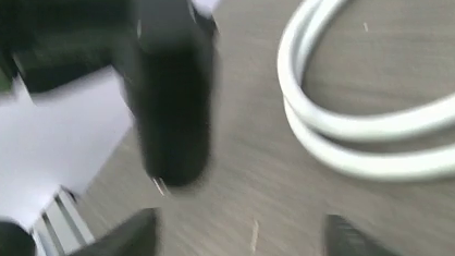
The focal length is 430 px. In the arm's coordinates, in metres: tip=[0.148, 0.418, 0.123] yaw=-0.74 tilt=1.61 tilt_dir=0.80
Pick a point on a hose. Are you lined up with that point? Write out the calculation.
Hose: pixel (312, 122)
Spot straight below the gripper: (239, 227)
Error right in the picture ≈ -0.009 m, ignoring height (the point only appears right of the landing spot because of the viewpoint)
Error up in the picture ≈ 0.137 m
Picture right, in the arm's axes = (cos(yaw), sin(yaw)) = (cos(-0.74), sin(-0.74)) = (0.738, -0.674)
Picture up, in the arm's axes = (-sin(yaw), cos(yaw)) = (0.674, 0.738)
Move = error right * picture right + error up * picture up = -0.009 * (0.738, -0.674) + 0.137 * (0.674, 0.738) = (0.086, 0.107) m
Goal = tip + move = (0.148, 0.418) + (0.086, 0.107) = (0.234, 0.525) m
Length of the move = sqrt(0.086^2 + 0.107^2) = 0.137 m
Lined up (within 0.02 m)? 0.137 >= 0.02, so no
